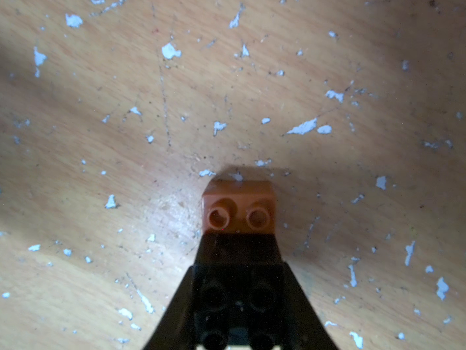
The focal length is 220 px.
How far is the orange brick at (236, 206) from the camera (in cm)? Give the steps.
Actual size ≈ 3.1 cm
Edges: (202, 206), (276, 208)
Size in pixels = √((276 − 202)² + (208 − 206)²) = 74 px
Distance from the camera = focal length × actual size / size in pixels = 220 × 3.1 / 74 = 9.2 cm
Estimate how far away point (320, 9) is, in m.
0.100
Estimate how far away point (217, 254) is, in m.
0.079
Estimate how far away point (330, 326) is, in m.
0.119
